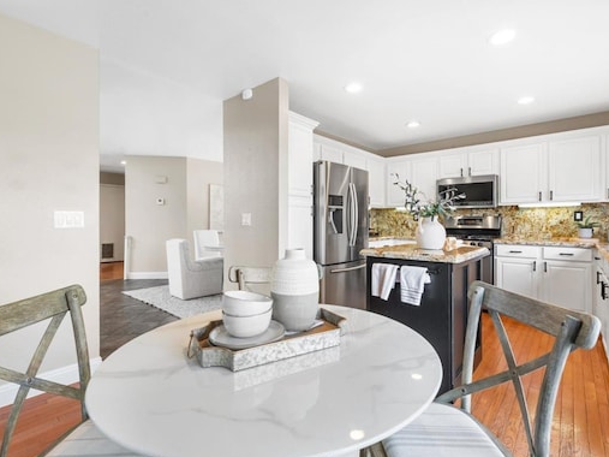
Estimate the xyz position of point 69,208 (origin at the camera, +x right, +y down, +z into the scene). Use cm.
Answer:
(-166, -14, 232)

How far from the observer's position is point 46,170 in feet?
7.26

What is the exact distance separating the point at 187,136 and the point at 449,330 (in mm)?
4658

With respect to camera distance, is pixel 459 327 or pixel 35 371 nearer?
pixel 35 371

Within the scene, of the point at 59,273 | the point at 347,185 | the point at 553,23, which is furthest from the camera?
the point at 347,185

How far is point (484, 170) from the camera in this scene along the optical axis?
13.7 ft

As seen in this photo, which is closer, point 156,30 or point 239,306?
point 239,306

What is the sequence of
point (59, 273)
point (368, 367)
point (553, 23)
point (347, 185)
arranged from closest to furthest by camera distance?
point (368, 367), point (553, 23), point (59, 273), point (347, 185)

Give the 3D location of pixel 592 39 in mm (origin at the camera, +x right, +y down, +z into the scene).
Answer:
(2005, -1315, 2096)

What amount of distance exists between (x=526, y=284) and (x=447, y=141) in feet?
7.62

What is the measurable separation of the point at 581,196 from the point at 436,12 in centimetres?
304

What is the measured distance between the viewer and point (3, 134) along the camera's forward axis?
205 cm

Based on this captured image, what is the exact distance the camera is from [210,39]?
7.36 ft

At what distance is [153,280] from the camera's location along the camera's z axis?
6.40 meters

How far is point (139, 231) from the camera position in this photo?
6.77 m

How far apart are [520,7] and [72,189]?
315 cm

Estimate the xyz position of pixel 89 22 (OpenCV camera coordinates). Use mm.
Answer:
(-1402, -1350, 2095)

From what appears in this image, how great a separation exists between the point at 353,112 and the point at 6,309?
347cm

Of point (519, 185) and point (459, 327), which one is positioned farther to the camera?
point (519, 185)

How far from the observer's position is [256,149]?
3037 millimetres

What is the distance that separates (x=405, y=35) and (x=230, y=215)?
7.35 feet

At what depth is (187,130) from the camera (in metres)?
4.76

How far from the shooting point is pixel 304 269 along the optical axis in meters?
1.03
